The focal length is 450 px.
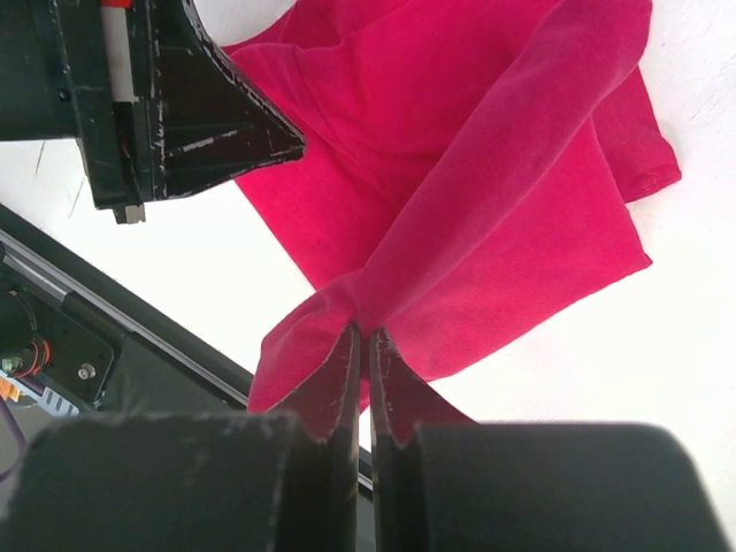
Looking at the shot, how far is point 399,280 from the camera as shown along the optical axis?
140 millimetres

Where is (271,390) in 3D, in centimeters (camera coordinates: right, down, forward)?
(-3.4, 3.7, 15.5)

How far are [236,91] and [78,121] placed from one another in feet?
0.218

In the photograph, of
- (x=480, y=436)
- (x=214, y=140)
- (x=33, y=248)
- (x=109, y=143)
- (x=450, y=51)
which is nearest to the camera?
(x=480, y=436)

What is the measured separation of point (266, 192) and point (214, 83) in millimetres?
123

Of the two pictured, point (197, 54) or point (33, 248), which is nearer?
point (197, 54)

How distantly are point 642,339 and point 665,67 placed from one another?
0.162m

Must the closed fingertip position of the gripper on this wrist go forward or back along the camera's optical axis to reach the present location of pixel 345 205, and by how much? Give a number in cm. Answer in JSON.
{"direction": "forward", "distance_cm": 14.6}

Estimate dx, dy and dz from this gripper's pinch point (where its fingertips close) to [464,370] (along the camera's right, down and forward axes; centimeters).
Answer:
(6.9, 4.6, 17.0)

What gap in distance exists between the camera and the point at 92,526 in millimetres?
29

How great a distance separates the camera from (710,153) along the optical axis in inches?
9.92

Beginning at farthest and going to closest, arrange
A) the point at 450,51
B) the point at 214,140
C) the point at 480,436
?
the point at 450,51 > the point at 214,140 > the point at 480,436

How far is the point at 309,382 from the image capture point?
0.310ft

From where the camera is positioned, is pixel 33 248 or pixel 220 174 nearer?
pixel 220 174

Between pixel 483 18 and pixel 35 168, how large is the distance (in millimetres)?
352

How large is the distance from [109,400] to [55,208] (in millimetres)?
171

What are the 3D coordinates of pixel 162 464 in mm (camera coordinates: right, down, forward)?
(-15, 13, 32)

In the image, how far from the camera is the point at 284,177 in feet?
0.971

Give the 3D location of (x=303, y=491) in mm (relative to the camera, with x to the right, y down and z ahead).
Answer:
(-6, 19, 41)

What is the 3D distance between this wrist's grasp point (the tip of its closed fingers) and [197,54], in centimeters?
12.0

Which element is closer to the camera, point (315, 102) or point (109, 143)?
point (109, 143)

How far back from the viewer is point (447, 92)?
0.266 metres

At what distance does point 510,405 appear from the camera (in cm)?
32.0

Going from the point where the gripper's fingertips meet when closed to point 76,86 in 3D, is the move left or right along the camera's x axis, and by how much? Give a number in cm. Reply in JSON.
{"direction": "left", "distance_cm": 8.7}

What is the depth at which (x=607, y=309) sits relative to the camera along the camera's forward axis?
0.287m

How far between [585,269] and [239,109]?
211mm

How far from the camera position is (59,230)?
14.42 inches
